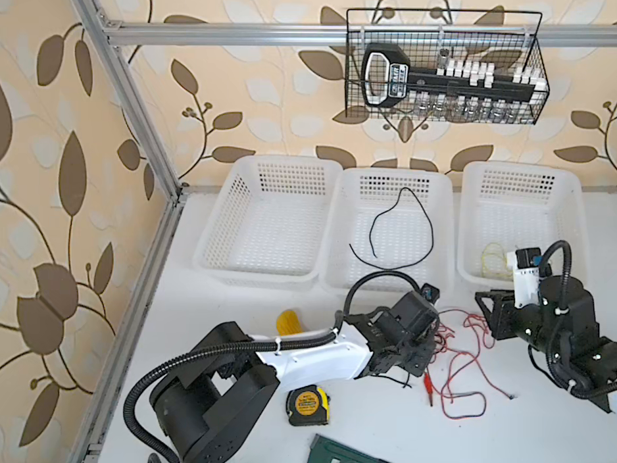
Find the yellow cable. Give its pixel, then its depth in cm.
(482, 253), 108.0 cm
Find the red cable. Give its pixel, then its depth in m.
(475, 356), 0.938 m
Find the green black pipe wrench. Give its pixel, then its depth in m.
(322, 451), 0.819 m
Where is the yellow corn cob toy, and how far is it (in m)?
(287, 321), 0.947 m
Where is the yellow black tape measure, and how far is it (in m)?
(306, 404), 0.854 m
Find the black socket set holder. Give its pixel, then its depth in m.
(389, 81), 0.861 m
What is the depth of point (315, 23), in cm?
92.2
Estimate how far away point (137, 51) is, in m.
0.985
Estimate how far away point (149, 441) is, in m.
0.490
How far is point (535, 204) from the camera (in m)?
1.166
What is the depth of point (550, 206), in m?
1.159
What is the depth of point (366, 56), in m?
0.821
